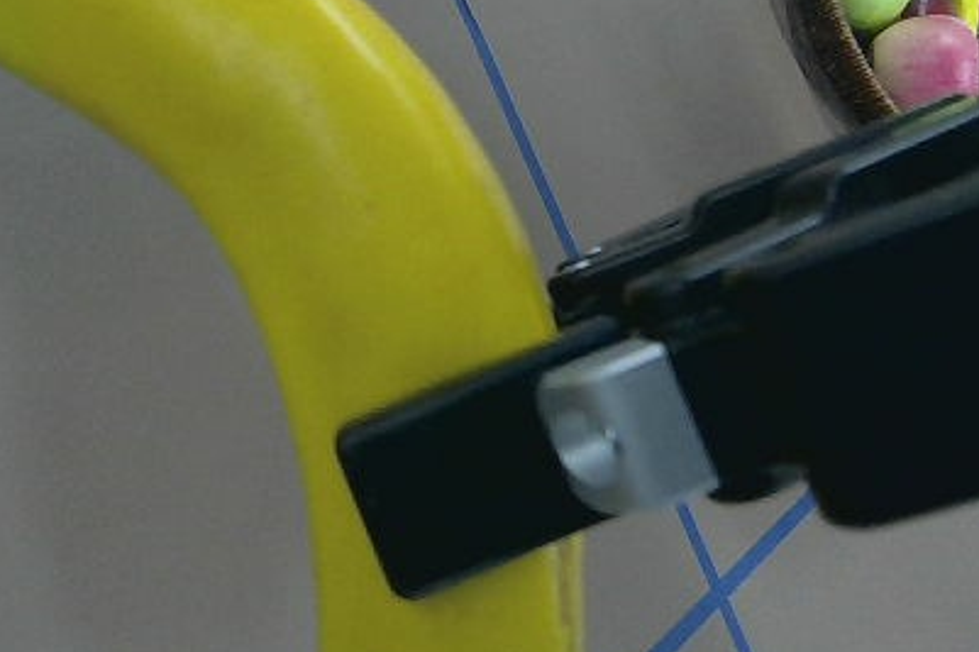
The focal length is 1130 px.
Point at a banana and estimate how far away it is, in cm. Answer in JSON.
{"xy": [357, 208], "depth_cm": 13.4}
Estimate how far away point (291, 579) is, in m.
0.437
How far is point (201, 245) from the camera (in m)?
0.458
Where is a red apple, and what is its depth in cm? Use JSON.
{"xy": [926, 57], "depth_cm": 81.6}
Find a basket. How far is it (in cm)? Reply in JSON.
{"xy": [833, 62], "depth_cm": 82.7}
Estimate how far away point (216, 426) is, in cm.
43.7
